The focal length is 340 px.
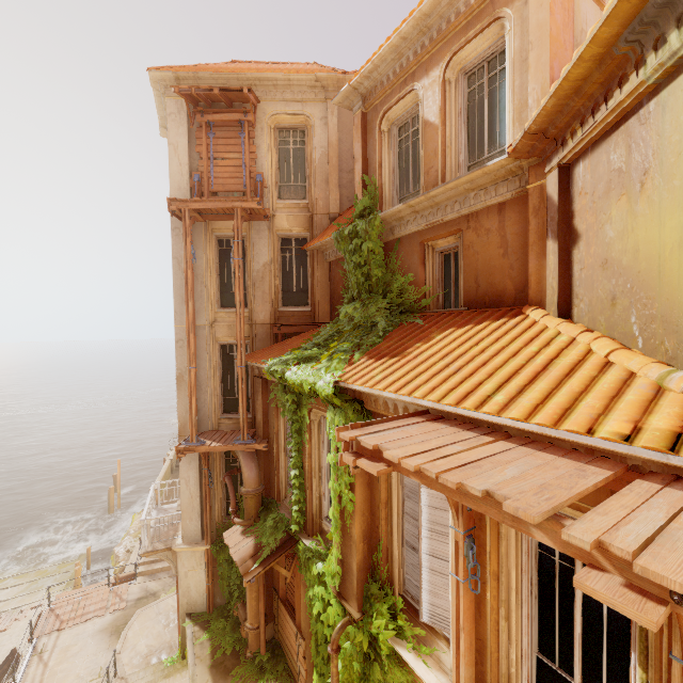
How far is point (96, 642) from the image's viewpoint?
532 inches

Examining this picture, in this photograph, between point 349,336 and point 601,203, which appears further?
point 349,336

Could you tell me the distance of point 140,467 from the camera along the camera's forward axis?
49.2 metres

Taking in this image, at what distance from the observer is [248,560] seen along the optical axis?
8.88 meters

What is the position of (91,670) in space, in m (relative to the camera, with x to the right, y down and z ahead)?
(-9.09, 11.95, 12.40)

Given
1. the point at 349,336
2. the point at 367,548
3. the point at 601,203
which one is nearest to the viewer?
the point at 601,203

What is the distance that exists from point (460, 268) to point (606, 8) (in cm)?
470

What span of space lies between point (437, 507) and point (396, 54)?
33.0ft

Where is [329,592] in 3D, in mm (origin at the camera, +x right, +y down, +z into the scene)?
(-271, 5543, 7531)

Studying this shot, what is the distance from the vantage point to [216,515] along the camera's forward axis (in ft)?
40.6

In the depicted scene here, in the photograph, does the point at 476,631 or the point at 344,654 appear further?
the point at 344,654

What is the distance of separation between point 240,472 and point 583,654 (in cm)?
977

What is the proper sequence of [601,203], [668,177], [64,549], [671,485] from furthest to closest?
[64,549] → [601,203] → [668,177] → [671,485]

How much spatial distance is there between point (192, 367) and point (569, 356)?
9.78 m

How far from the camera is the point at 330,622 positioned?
727cm

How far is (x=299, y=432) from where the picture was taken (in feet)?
29.6

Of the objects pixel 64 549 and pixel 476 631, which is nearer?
pixel 476 631

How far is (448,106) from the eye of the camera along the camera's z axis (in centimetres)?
759

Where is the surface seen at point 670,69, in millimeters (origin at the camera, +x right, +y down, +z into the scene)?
(3060, -2524, 3174)

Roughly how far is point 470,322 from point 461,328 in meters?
0.25

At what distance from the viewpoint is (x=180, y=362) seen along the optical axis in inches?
469

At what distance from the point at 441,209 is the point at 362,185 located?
10.3 feet

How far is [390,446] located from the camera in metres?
3.59
